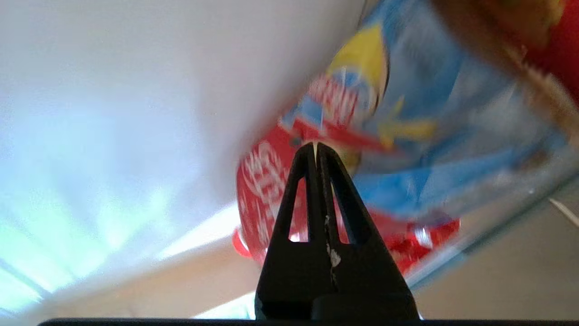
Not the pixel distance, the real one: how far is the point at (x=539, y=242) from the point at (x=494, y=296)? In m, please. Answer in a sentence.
From the point at (x=539, y=242) to the point at (x=494, y=296) it is 0.150 metres.
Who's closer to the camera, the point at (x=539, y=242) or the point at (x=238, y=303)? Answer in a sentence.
For the point at (x=539, y=242) versus the point at (x=238, y=303), closer to the camera is the point at (x=238, y=303).
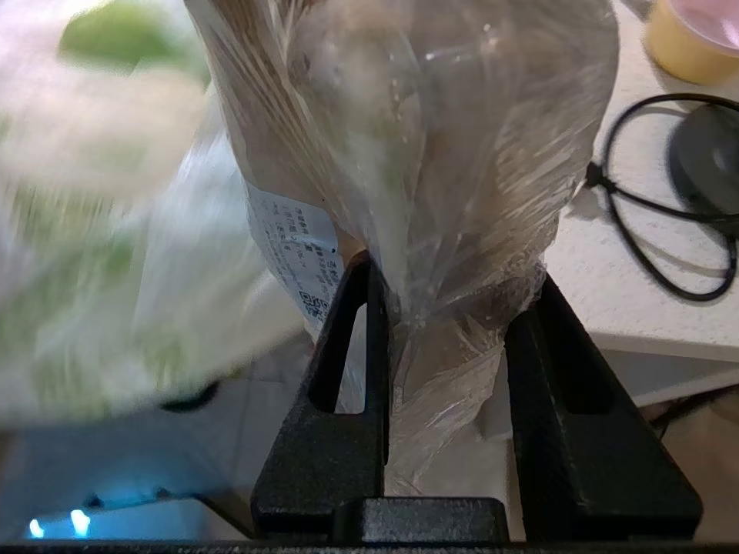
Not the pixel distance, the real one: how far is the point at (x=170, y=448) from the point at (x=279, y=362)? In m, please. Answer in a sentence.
From the point at (x=170, y=448) to the point at (x=279, y=362) it is 0.275 metres.
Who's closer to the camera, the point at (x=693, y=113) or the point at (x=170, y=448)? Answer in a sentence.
For the point at (x=693, y=113) versus the point at (x=170, y=448), closer to the camera is the point at (x=693, y=113).
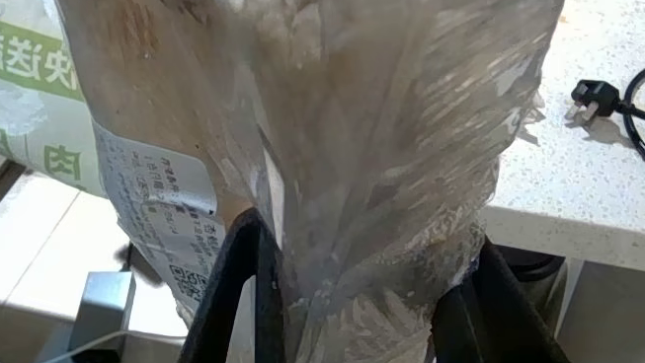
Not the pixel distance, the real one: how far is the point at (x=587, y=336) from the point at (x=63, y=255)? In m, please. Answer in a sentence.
From the point at (x=587, y=336) to the point at (x=63, y=255) it is 1.100 metres.
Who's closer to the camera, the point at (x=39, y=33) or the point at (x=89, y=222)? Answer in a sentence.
For the point at (x=39, y=33) versus the point at (x=89, y=222), closer to the camera is the point at (x=39, y=33).
